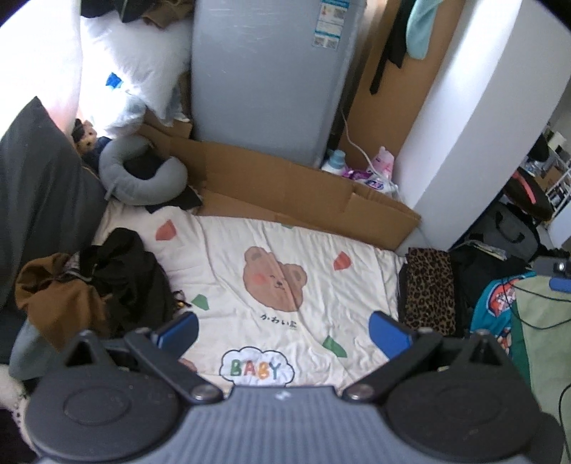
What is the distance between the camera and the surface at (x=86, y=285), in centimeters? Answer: approximately 49.7cm
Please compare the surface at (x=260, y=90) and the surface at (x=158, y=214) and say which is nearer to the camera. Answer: the surface at (x=260, y=90)
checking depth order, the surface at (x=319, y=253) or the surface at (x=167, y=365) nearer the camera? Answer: the surface at (x=167, y=365)
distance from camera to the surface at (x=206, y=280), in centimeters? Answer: approximately 72.8cm
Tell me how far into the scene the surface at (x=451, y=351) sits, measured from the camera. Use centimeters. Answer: approximately 7.7cm
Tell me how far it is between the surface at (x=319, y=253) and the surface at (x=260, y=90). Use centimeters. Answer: approximately 53.9cm
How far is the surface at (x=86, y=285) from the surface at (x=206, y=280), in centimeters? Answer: approximately 34.2cm
